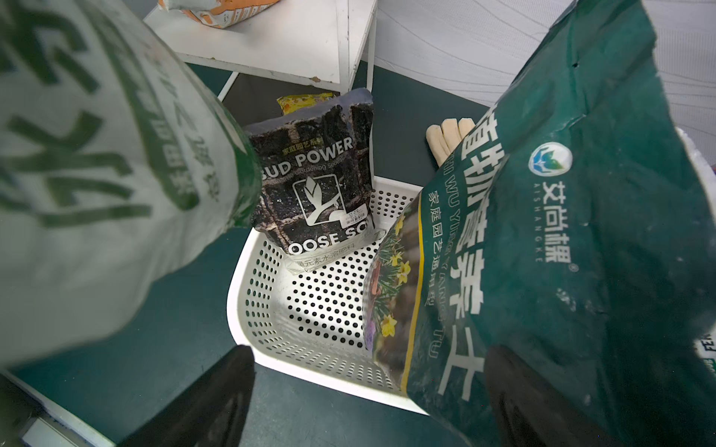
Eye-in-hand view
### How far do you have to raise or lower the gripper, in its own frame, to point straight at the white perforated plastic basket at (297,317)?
Move 19.3 centimetres down.

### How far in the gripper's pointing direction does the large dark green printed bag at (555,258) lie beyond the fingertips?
2.9 centimetres from the fingertips.

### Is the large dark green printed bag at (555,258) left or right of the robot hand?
Should be right.

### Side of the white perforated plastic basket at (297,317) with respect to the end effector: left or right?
I'd say left.

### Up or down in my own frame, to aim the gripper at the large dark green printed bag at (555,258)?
You'd move up.

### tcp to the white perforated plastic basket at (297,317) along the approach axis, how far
It's 20.1 centimetres.

